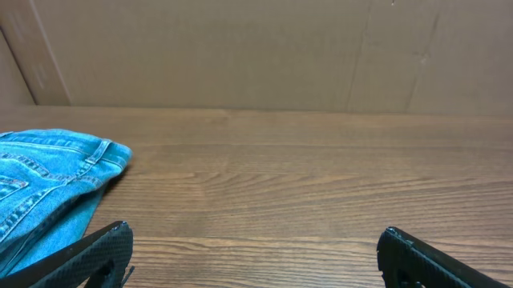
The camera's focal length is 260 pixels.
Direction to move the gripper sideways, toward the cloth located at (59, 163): left.
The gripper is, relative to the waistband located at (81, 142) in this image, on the right.
